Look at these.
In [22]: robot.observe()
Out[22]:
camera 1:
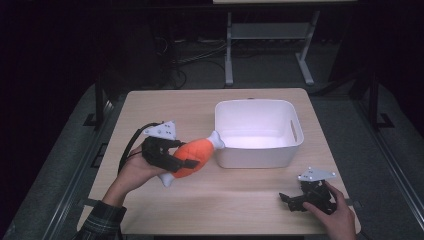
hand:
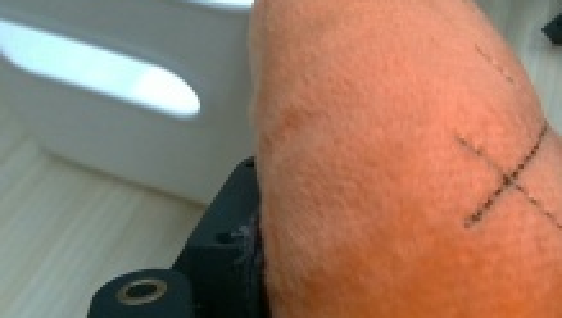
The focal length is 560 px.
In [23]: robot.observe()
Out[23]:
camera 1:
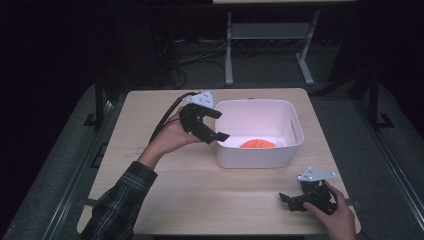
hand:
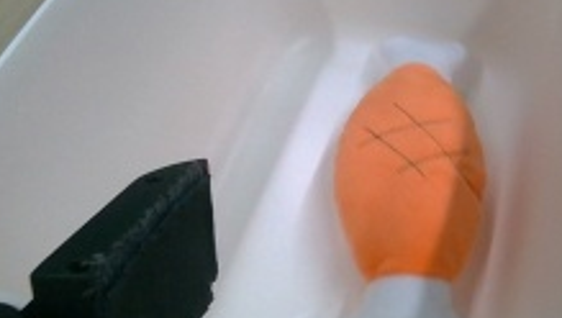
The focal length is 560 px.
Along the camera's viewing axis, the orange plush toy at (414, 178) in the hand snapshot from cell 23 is 25.4 centimeters out.
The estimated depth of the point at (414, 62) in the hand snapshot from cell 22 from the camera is 7.7 centimeters.
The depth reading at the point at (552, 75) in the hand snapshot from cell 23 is 26.9 centimeters.
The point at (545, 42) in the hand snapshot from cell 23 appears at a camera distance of 28.2 centimeters.
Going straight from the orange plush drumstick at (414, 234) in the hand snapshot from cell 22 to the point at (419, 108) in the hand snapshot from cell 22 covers 1.7 centimeters.
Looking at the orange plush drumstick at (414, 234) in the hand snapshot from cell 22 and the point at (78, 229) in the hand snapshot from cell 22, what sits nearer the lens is the orange plush drumstick at (414, 234) in the hand snapshot from cell 22.
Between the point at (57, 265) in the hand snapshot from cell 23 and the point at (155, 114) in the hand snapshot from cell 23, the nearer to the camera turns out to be the point at (57, 265) in the hand snapshot from cell 23.
